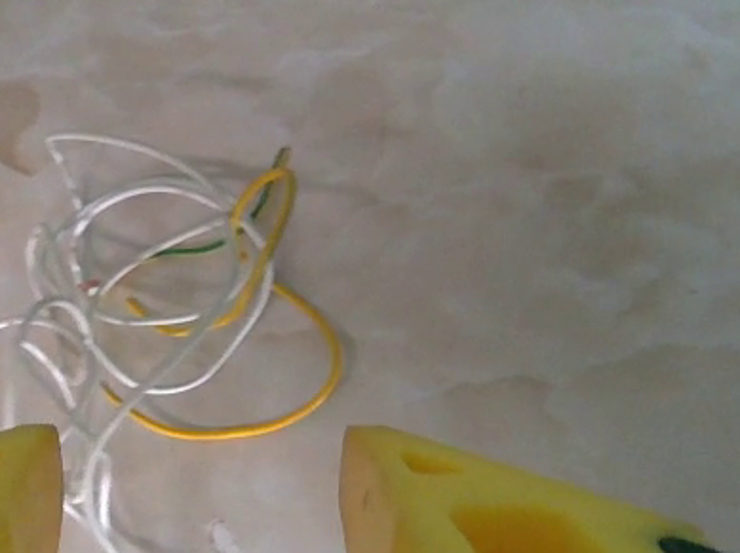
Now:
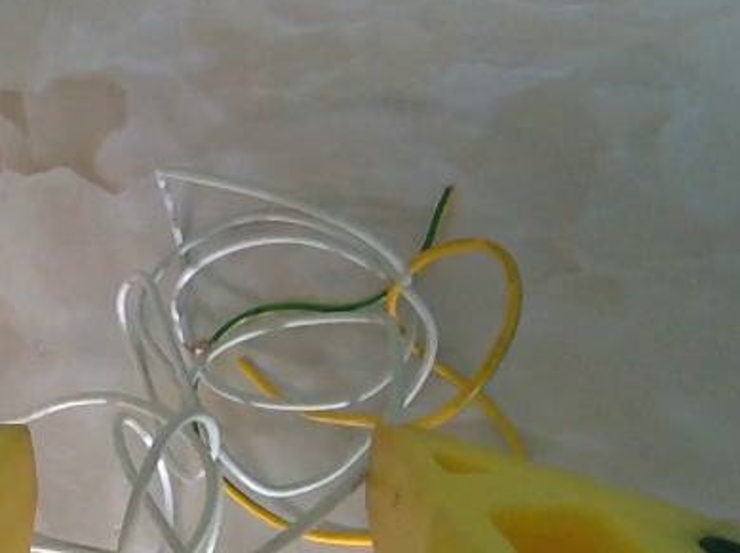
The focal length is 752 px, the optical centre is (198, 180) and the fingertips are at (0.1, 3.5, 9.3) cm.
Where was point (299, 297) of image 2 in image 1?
[173, 244]
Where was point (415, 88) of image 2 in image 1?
[258, 71]
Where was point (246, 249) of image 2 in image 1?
[127, 202]
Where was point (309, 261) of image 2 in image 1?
[180, 214]
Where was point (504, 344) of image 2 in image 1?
[324, 265]
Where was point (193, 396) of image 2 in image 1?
[89, 331]
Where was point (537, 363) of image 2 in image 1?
[349, 278]
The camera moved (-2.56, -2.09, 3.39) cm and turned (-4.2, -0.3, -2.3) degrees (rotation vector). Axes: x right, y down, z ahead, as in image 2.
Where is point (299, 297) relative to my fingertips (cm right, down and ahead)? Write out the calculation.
Match in image 1: (173, 244)
Lens distortion: small
Corrected for the turn = (173, 244) rotated by (4.2, 0.3, 2.3) degrees = (176, 188)
Disparity in x = 176 - 299 = -123 px
Pixels from centre = 176 - 198 = -22 px
Depth = (focal length * move right - pixels from centre * move ahead) / disparity = (752 * (-2.56) - (-22) * 3.39) / (-123) = (-1925.12 - (-74.58)) / (-123) = -1850.54 / (-123) = 15.0 cm
Right of the camera = (x - centre x) * depth / focal length = (299 - 198) * 15.0 / 752 = 2.0 cm
Down from the camera = (y - centre y) * depth / focal length = (297 - 180) * 15.0 / 752 = 2.3 cm
Offset = (right, down, depth) - fingertips = (2.0, 2.3, 15.0) - (0.1, 3.5, 9.3) = (1.9, -1.2, 5.7) cm
Between the fingers? no
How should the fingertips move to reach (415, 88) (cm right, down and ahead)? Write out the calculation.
Match in image 1: (258, 71)
Lens distortion: small
Corrected for the turn = (258, 71) rotated by (4.2, 0.3, 2.3) degrees = (268, 17)
Disparity in x = 268 - 415 = -147 px
Pixels from centre = 268 - 198 = 70 px
Depth = (focal length * move right - pixels from centre * move ahead) / disparity = (752 * (-2.56) - 70 * 3.39) / (-147) = (-1925.12 - 237.3) / (-147) = -2162.42 / (-147) = 14.7 cm
Right of the camera = (x - centre x) * depth / focal length = (415 - 198) * 14.7 / 752 = 4.2 cm
Down from the camera = (y - centre y) * depth / focal length = (88 - 180) * 14.7 / 752 = -1.8 cm
Offset = (right, down, depth) - fingertips = (4.2, -1.8, 14.7) - (0.1, 3.5, 9.3) = (4.1, -5.3, 5.4) cm
Between the fingers? no
